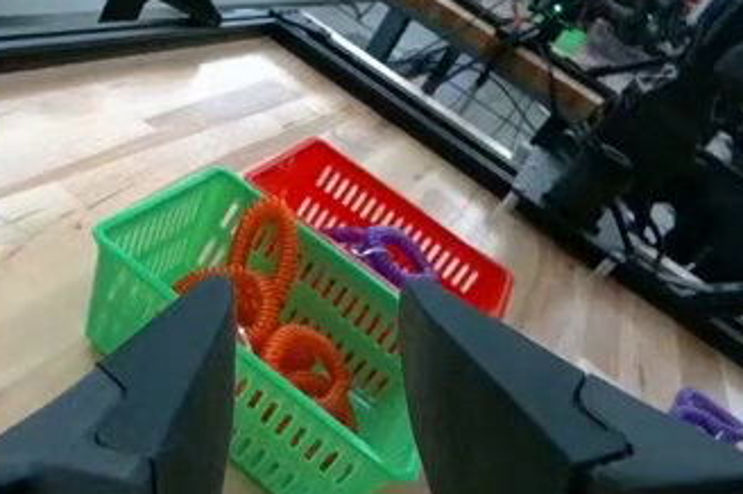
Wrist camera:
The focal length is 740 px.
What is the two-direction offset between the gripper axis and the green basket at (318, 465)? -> right: 0.8 cm, down: 13.3 cm
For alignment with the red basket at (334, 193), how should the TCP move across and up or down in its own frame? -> right: 3.1 cm, down: 10.6 cm
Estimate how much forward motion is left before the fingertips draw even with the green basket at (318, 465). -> 12.2 cm
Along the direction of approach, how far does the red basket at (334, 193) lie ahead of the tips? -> 33.8 cm
